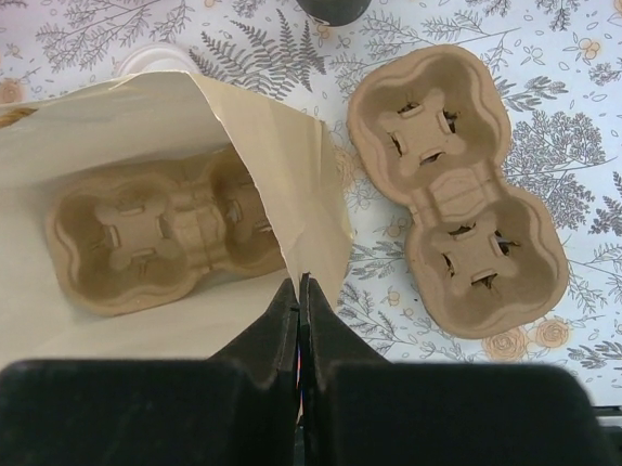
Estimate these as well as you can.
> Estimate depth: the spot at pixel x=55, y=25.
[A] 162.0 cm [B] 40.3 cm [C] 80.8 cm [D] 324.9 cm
B
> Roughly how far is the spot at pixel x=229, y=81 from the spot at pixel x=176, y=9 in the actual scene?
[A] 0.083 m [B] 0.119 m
A
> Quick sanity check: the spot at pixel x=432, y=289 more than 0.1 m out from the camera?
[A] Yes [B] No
A
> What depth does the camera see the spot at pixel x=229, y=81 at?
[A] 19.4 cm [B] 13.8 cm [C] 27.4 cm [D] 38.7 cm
D
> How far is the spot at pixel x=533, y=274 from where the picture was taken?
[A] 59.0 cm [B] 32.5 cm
B
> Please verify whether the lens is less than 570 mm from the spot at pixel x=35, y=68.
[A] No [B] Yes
B
